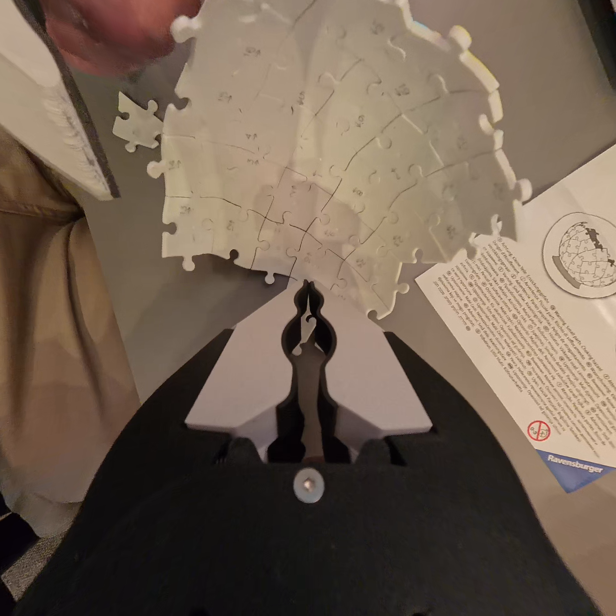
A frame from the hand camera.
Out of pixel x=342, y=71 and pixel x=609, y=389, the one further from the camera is pixel x=609, y=389.
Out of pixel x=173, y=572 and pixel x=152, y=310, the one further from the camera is pixel x=152, y=310.
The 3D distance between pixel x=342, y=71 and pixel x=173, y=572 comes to 12cm.
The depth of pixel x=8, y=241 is 17cm.
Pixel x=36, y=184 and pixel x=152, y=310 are 14cm apart.
